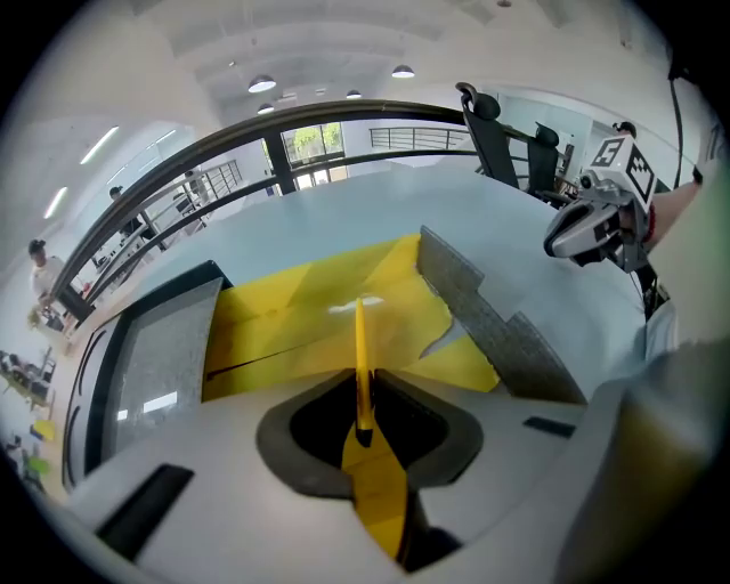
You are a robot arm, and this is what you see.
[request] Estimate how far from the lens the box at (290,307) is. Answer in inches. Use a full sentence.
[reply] In camera coordinates, the box at (290,307) has a depth of 6.2 inches.
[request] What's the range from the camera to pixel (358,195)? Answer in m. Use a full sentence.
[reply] From the lens, pixel (358,195) is about 0.374 meters away.
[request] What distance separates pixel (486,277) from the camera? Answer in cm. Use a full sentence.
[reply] Along the camera's viewing axis, pixel (486,277) is 17.9 centimeters out.
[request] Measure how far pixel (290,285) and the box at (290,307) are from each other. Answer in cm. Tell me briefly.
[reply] Straight-line distance, pixel (290,285) to the box at (290,307): 2.4 centimeters.
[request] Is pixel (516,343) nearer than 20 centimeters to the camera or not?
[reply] Yes.
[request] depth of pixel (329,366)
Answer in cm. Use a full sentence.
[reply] The camera sees pixel (329,366) at a depth of 12.5 centimeters.
